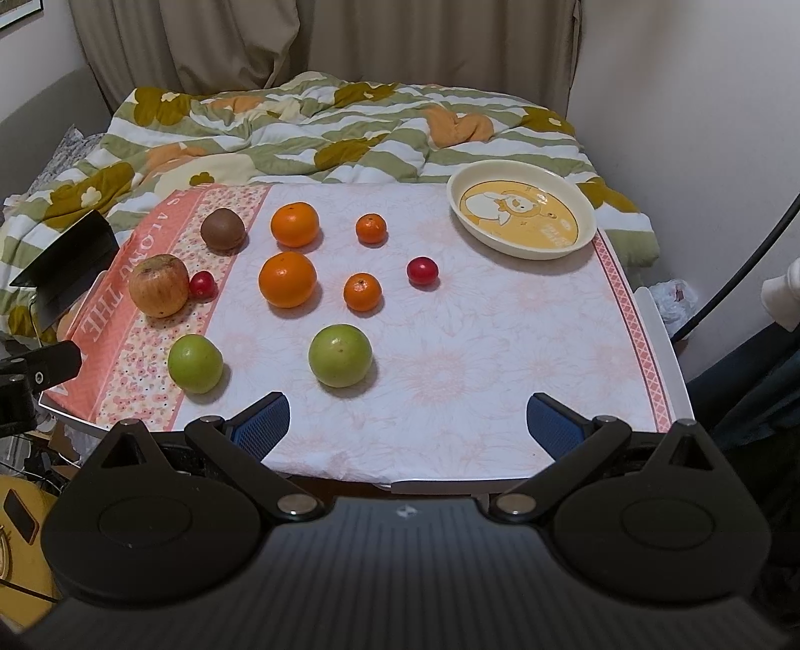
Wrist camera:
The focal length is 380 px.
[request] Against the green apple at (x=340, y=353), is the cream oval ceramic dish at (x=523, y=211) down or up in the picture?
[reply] Up.
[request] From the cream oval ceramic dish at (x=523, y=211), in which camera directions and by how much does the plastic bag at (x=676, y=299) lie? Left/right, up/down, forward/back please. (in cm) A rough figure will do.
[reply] Right by 49 cm; down by 11 cm; forward by 25 cm.
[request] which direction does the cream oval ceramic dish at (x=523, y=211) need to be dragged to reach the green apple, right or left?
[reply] Left.
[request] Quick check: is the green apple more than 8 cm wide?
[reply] No.
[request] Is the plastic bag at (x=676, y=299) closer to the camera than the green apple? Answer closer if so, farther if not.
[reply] Farther.
